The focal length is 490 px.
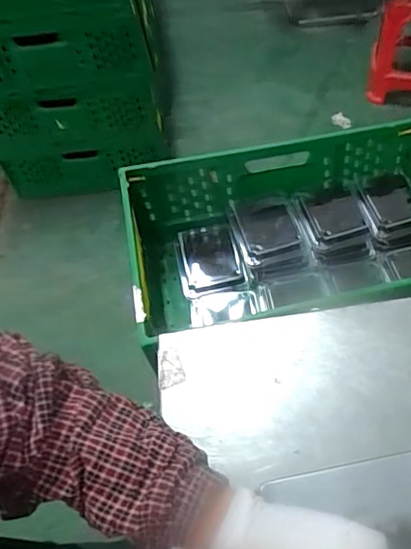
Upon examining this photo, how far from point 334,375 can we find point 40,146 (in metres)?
1.53

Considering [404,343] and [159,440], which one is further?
[404,343]

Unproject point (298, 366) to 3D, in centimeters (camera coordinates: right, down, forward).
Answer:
(12.7, 12.5, 63.4)

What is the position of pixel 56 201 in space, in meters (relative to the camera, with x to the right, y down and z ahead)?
(-0.489, -0.232, 1.947)

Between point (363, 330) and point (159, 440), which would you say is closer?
point (159, 440)

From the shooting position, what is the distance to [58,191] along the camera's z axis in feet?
6.49

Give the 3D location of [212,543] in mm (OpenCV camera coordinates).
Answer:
(7, 197, 346)

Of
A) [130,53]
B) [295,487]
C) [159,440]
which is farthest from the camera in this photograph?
[130,53]

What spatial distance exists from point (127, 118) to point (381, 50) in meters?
0.95

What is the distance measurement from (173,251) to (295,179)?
29.4cm

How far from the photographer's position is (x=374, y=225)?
94.0cm

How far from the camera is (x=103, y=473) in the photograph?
1.199 ft

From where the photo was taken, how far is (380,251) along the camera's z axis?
3.211ft

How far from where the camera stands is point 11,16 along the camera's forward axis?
1.46 m

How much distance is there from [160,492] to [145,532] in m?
0.03

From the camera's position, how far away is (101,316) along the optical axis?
1.74 meters

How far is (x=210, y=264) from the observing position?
105.4 cm

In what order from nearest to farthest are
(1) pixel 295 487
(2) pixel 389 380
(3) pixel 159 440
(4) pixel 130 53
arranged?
1. (3) pixel 159 440
2. (1) pixel 295 487
3. (2) pixel 389 380
4. (4) pixel 130 53

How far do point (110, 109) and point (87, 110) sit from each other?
6.8 centimetres

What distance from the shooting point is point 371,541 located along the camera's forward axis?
0.32 metres

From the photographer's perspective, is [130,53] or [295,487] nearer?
[295,487]

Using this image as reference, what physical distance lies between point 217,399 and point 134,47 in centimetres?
121.1

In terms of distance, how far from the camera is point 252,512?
356 millimetres
